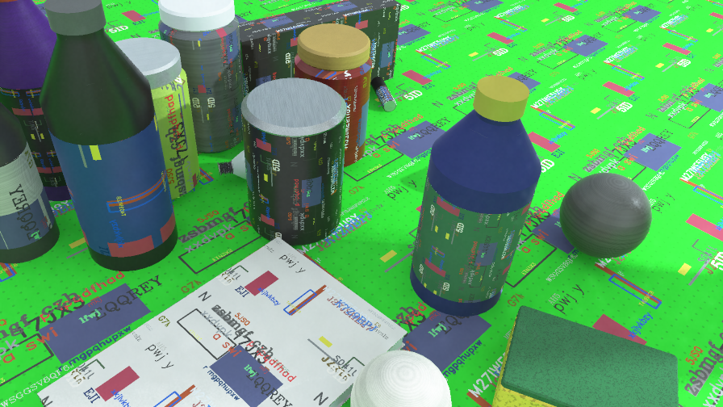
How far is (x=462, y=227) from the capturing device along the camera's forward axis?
0.369 meters

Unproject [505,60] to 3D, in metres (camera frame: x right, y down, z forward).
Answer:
(0.176, -0.175, 0.728)

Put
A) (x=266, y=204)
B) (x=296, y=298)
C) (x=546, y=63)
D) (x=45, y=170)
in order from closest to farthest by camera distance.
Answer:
(x=296, y=298)
(x=266, y=204)
(x=45, y=170)
(x=546, y=63)

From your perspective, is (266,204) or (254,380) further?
(266,204)

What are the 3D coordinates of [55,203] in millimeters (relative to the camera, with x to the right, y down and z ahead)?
(-248, 0, 482)

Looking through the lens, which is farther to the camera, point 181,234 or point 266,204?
point 181,234

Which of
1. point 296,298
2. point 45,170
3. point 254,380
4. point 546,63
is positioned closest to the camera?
point 254,380

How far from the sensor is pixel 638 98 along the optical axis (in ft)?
2.219

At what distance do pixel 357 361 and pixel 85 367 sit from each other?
0.163 meters

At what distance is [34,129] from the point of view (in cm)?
44.0

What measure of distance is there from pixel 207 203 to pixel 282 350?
6.76 inches

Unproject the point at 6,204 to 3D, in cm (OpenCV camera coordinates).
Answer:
(-23.8, 0.1, 40.0)

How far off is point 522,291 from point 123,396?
27.9cm

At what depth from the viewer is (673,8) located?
2.932ft

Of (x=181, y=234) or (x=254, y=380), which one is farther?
(x=181, y=234)

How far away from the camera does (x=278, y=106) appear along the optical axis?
1.346 feet

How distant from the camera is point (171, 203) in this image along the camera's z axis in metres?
0.439

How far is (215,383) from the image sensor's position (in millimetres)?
352

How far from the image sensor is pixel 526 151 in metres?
0.353

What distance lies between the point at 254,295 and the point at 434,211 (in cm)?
13.5

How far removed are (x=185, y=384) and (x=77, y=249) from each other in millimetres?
162

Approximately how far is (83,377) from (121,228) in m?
0.102

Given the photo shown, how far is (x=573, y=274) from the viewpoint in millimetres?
459
